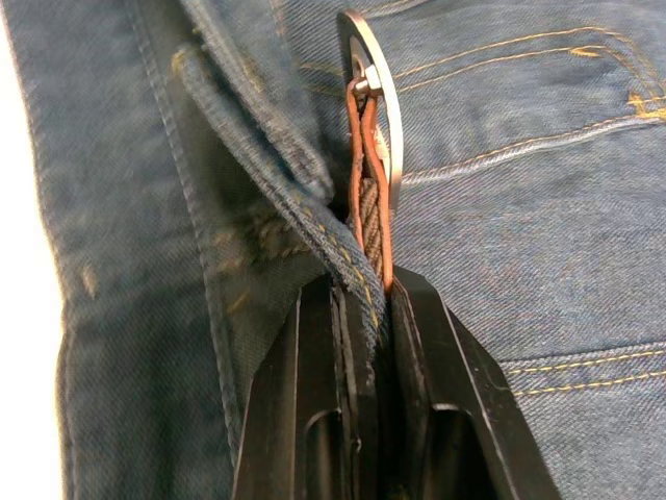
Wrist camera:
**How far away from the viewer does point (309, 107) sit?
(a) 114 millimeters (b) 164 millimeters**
(a) 114 millimeters

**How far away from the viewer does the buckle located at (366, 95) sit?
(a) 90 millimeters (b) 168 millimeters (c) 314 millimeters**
(a) 90 millimeters

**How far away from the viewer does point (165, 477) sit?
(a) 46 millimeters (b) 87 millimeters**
(b) 87 millimeters

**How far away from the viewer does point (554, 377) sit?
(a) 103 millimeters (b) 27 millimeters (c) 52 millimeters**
(a) 103 millimeters

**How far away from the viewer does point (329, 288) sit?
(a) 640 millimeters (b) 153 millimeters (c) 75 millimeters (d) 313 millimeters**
(c) 75 millimeters

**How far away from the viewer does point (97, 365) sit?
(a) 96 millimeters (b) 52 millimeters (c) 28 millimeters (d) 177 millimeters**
(a) 96 millimeters

